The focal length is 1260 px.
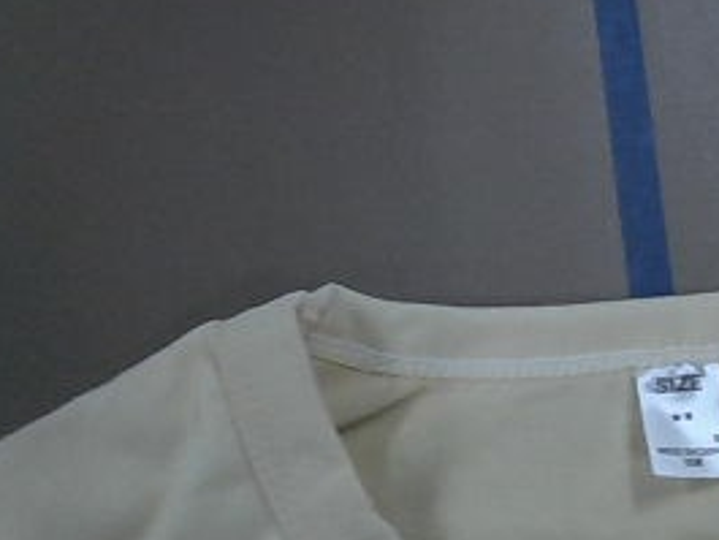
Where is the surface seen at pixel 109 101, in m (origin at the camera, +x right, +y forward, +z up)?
(-0.054, 0.291, 0.037)

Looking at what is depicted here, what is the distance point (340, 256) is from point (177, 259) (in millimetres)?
35

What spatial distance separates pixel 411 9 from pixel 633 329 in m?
0.090

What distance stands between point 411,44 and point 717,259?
85mm

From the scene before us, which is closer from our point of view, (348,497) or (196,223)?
(348,497)

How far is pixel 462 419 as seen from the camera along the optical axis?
0.266 meters

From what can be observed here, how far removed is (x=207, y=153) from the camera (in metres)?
0.286

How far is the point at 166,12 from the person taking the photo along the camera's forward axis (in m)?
0.296

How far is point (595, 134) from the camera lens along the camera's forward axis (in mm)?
283

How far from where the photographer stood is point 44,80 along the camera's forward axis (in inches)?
11.55

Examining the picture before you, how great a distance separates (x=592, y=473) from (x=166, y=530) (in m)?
0.089

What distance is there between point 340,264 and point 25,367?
0.226 ft

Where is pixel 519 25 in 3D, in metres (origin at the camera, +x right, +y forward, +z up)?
(0.037, 0.291, 0.056)

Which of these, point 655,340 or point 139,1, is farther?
point 139,1

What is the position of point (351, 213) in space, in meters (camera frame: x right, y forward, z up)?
(-0.002, 0.281, 0.012)

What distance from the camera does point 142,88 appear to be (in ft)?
0.957

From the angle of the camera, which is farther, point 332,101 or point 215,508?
point 332,101

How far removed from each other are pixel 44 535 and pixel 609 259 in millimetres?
131

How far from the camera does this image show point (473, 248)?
0.277 meters

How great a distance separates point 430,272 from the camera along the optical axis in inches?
10.87

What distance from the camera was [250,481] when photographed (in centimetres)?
26.5
